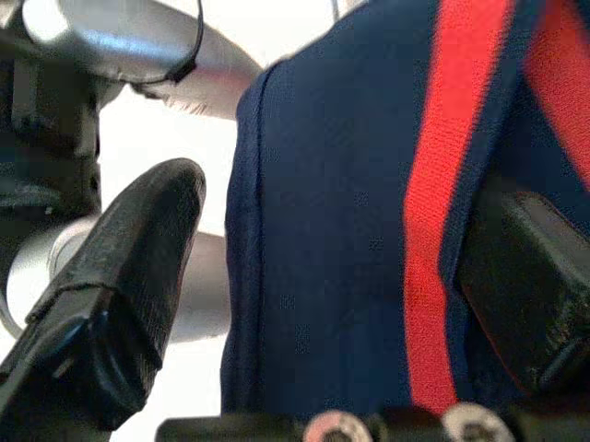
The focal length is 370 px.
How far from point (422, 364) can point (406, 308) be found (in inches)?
0.52

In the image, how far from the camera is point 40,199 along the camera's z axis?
28.1 centimetres

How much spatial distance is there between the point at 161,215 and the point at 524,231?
0.234ft

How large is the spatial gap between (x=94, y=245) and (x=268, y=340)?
0.06 metres

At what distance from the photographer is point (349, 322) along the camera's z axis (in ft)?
0.32

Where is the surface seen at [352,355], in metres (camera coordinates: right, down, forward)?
(0.015, 0.036, 0.094)

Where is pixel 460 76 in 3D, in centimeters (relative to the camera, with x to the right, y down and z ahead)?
(3.5, -3.0, 7.9)

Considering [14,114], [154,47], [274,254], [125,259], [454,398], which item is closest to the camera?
[125,259]

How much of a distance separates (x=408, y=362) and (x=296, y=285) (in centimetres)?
3.5

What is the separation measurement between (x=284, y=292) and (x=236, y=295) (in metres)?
0.01

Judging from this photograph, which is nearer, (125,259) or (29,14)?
(125,259)

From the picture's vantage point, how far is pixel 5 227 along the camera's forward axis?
0.864 ft

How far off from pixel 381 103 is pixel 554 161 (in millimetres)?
41

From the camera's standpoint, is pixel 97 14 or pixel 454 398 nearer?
pixel 454 398

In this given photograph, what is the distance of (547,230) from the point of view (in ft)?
0.22

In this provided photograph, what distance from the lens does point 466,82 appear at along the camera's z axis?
78 mm

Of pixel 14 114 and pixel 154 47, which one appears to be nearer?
pixel 14 114

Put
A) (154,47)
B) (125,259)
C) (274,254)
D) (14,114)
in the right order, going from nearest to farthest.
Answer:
(125,259)
(274,254)
(14,114)
(154,47)

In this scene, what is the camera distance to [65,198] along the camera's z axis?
29.3 centimetres

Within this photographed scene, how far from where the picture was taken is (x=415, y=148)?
8.6 centimetres

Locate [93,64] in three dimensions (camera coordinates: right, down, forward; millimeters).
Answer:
(-178, -133, 327)

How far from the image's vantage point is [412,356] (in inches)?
3.47

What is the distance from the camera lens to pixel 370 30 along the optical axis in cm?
9.7
